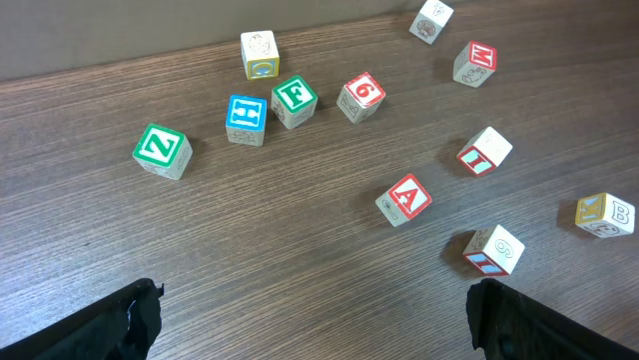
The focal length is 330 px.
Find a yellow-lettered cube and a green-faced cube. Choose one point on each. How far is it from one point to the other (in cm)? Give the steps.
Yellow-lettered cube: pixel (261, 55), depth: about 29.0 cm
Green-faced cube: pixel (294, 99), depth: about 27.9 cm
Offset in the image plane: about 5.2 cm
Depth offset = 29.0 - 27.9 = 1.1 cm
Straight-line distance = sqrt(offset in the image plane^2 + depth offset^2) = sqrt(5.2^2 + 1.1^2) = 5.3 cm
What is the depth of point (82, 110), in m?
0.278
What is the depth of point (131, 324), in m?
0.082
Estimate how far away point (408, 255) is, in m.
0.282
